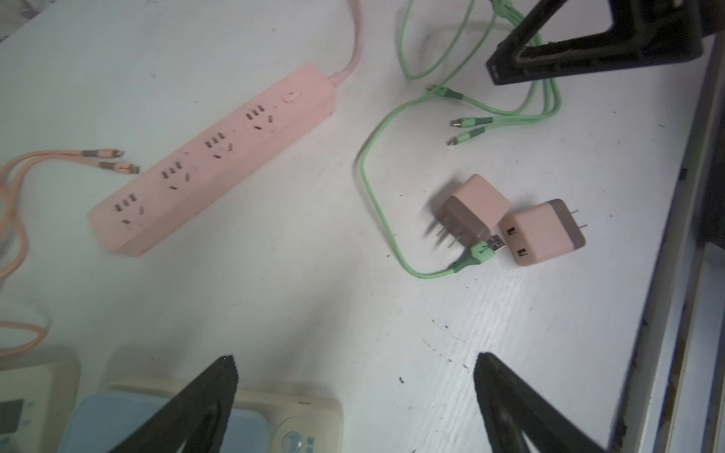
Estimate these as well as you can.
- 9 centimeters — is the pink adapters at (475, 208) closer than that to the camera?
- No.
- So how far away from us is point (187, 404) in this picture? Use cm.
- 7.0 centimeters.
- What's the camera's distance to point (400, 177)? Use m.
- 0.244 meters.
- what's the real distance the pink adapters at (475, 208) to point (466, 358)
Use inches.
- 4.4 inches.
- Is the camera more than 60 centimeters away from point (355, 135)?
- No.
